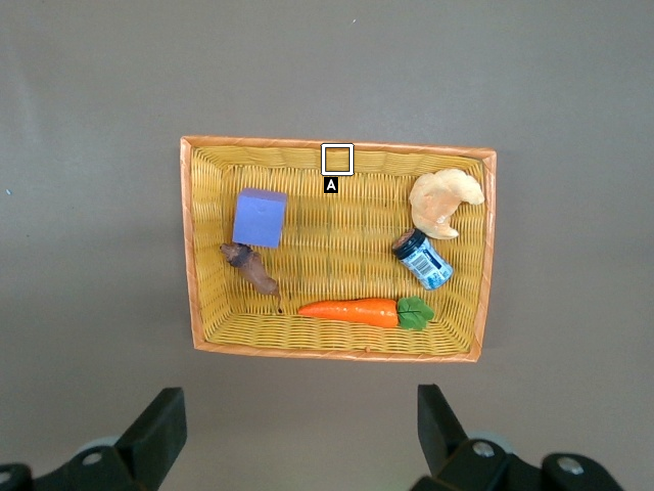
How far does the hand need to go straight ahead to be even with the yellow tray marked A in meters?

0.362 m

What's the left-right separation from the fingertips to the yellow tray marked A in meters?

0.025 m to the right

